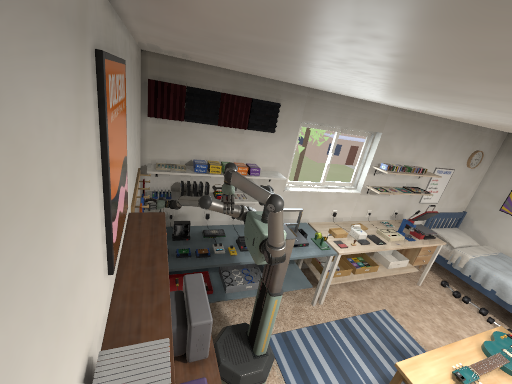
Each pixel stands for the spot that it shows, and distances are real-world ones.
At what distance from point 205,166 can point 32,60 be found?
2.029 meters

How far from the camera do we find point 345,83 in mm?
1477

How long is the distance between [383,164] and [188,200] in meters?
2.602

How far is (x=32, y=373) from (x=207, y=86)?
7.262ft

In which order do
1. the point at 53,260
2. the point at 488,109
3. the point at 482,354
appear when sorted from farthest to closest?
the point at 482,354, the point at 488,109, the point at 53,260

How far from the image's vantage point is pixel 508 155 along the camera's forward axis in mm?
3993

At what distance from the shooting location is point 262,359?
201.2 centimetres

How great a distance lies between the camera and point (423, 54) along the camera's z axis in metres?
0.559

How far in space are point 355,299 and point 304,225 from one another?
1.203 m

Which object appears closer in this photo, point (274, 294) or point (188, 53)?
point (188, 53)

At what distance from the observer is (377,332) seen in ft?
9.132

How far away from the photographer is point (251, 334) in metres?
2.088

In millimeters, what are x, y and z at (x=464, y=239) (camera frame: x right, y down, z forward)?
(3487, 794, 4078)

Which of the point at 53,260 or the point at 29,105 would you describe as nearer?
the point at 29,105

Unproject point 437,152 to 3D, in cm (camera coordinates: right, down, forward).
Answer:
(267.6, -58.2, 359.5)

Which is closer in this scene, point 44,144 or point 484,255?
point 44,144

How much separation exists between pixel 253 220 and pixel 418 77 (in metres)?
1.117

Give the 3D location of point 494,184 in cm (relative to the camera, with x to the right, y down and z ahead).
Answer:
(405.7, -12.8, 414.8)

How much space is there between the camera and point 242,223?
2907mm

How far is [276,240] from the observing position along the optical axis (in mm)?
1325

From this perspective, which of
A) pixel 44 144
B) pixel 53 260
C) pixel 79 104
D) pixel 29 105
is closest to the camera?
pixel 29 105

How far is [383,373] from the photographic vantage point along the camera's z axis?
7.709ft

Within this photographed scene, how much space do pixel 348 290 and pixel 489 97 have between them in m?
2.970
